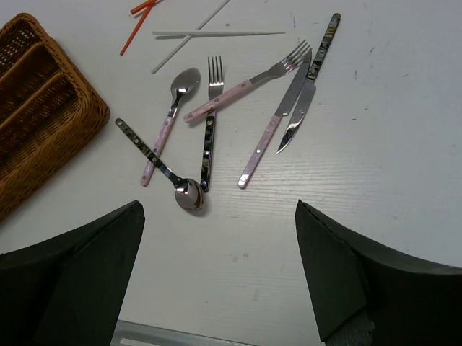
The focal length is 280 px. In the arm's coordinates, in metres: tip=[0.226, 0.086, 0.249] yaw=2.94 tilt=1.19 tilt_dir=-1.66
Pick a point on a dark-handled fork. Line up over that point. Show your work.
Dark-handled fork: pixel (215, 68)
Spot straight below the gripper: (273, 239)
Error right in the picture ~ -0.085 m
Error up in the picture ~ 0.270 m
Picture right, in the arm's axes = (cos(yaw), sin(yaw)) = (cos(2.94), sin(2.94)) = (-0.980, 0.200)
Picture up, in the arm's axes = (-sin(yaw), cos(yaw)) = (-0.200, -0.980)
Move = error right * picture right + error up * picture up = -0.085 * (-0.980, 0.200) + 0.270 * (-0.200, -0.980) = (0.029, -0.282) m
New position = tip + move = (0.226, 0.086) + (0.029, -0.282) = (0.255, -0.196) m
Distance to move = sqrt(0.029**2 + (-0.282)**2) = 0.283 m
Lined up before the move (within 0.02 m)? 0.283 >= 0.02, so no
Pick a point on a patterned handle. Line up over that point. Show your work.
Patterned handle: pixel (253, 163)
Spot straight below the gripper: (273, 239)
Error right in the picture ~ -0.025 m
Error up in the picture ~ 0.103 m
Picture right, in the arm's axes = (cos(yaw), sin(yaw)) = (cos(2.94), sin(2.94)) = (-0.980, 0.200)
Picture up, in the arm's axes = (-sin(yaw), cos(yaw)) = (-0.200, -0.980)
Move = error right * picture right + error up * picture up = -0.025 * (-0.980, 0.200) + 0.103 * (-0.200, -0.980) = (0.004, -0.106) m
New position = tip + move = (0.226, 0.086) + (0.004, -0.106) = (0.230, -0.020) m
Distance to move = sqrt(0.004**2 + (-0.106)**2) = 0.106 m
Lined up before the move (within 0.02 m)? 0.106 >= 0.02, so no
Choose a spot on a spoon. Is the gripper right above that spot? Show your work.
Spoon: pixel (186, 81)
Spot straight below the gripper: (273, 239)
Error right in the picture ~ -0.132 m
Error up in the picture ~ 0.253 m
Picture right, in the arm's axes = (cos(yaw), sin(yaw)) = (cos(2.94), sin(2.94)) = (-0.980, 0.200)
Picture up, in the arm's axes = (-sin(yaw), cos(yaw)) = (-0.200, -0.980)
Move = error right * picture right + error up * picture up = -0.132 * (-0.980, 0.200) + 0.253 * (-0.200, -0.980) = (0.079, -0.274) m
New position = tip + move = (0.226, 0.086) + (0.079, -0.274) = (0.305, -0.188) m
Distance to move = sqrt(0.079**2 + (-0.274)**2) = 0.285 m
Lined up (within 0.02 m)? 0.285 >= 0.02, so no
